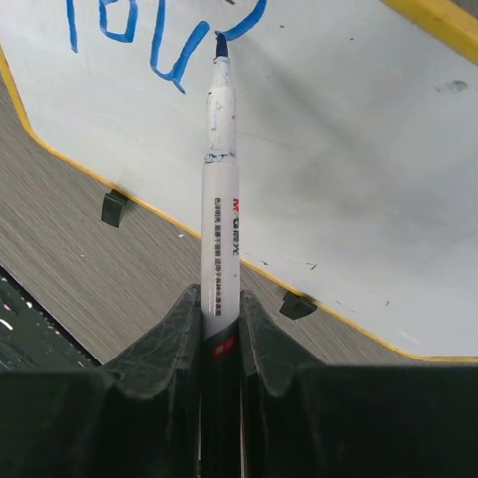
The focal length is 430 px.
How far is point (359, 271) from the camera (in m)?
0.22
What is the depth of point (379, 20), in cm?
9.6
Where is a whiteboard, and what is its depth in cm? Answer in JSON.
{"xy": [459, 224], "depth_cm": 14.7}
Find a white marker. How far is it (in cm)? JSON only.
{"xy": [218, 243], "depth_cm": 11.3}
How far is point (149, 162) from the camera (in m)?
0.22
